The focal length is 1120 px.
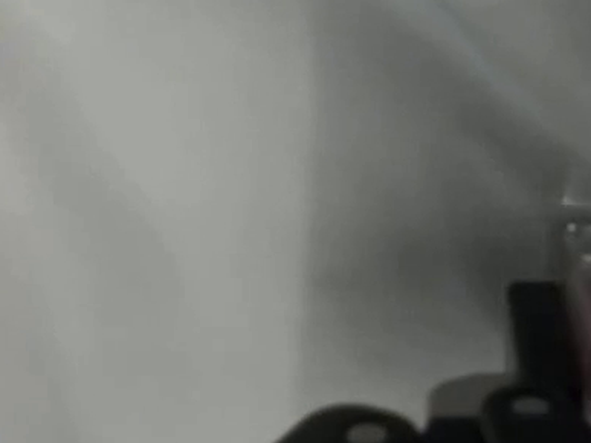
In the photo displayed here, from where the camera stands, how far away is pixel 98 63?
17.2 cm

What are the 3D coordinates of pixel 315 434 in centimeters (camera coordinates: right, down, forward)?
(0.2, 2.3, 12.0)

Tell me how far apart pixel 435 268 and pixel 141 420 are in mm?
55

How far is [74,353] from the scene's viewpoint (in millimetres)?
188

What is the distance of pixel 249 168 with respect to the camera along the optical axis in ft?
0.572

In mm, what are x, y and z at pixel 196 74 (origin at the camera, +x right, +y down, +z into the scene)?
(-14, -22, 171)

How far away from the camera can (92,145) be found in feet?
0.579

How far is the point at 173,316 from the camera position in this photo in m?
0.184

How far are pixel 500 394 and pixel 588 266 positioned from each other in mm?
34

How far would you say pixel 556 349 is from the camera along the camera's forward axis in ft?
0.462

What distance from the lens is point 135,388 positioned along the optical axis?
188 millimetres

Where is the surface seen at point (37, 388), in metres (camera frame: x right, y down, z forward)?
(-0.041, 0.027, 0.190)

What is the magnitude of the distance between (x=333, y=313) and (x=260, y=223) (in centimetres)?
1.9

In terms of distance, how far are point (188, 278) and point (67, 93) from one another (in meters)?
0.034

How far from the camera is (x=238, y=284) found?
0.180 m

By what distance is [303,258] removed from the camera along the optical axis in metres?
0.178

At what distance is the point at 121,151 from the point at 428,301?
5.3 centimetres

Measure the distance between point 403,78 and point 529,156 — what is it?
2.3cm
